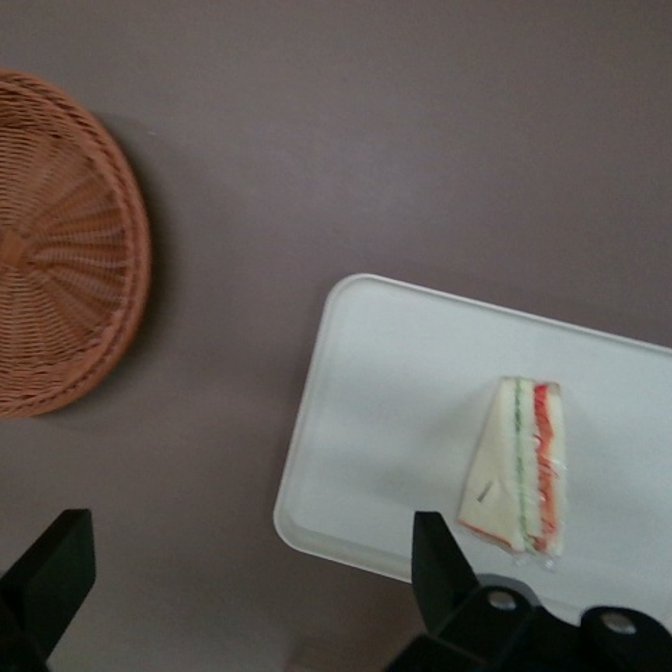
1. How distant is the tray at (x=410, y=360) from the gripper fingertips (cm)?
Around 33.6 cm, I'd say.
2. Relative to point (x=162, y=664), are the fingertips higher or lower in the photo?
The fingertips are higher in the photo.
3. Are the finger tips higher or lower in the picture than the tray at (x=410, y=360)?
The finger tips are lower in the picture.
